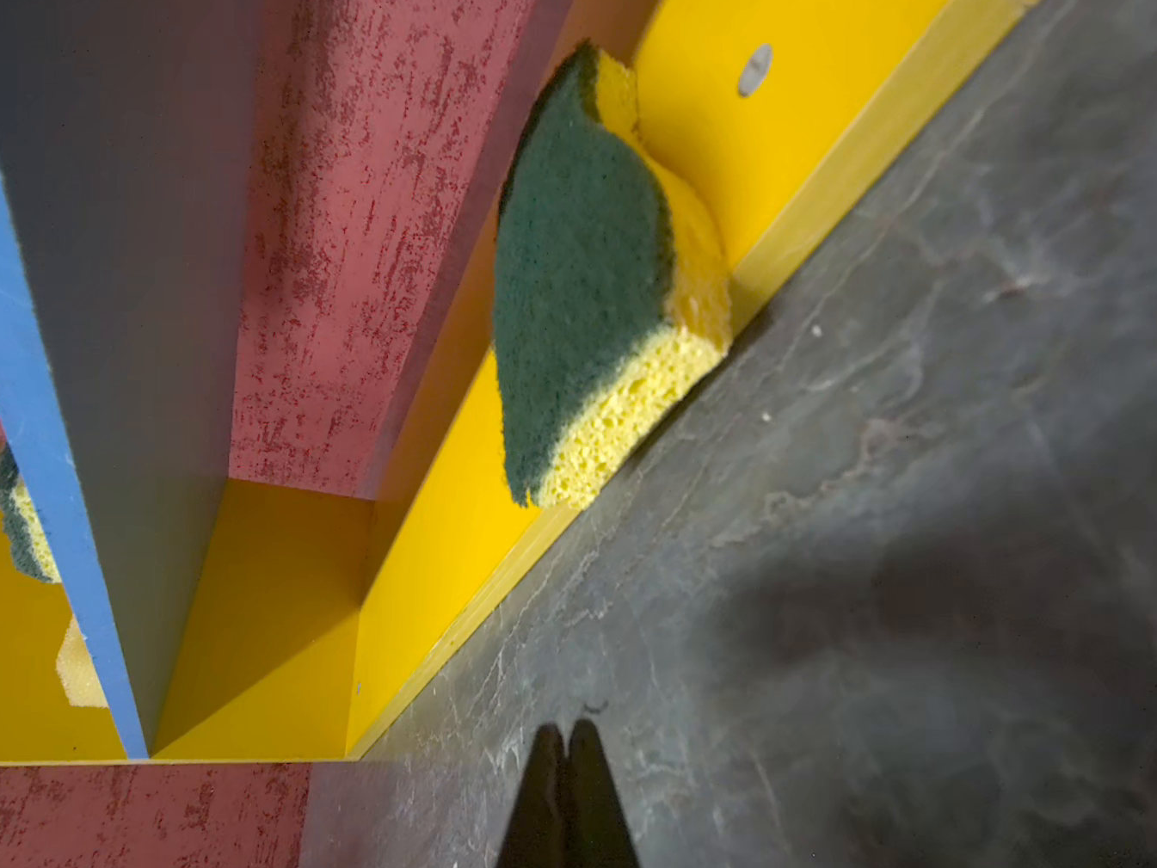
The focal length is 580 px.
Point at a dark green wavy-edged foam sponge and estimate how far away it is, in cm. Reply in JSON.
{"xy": [610, 275], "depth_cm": 11.7}
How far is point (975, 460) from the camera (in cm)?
8.0
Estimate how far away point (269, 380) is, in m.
0.66
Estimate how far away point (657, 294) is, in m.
0.11
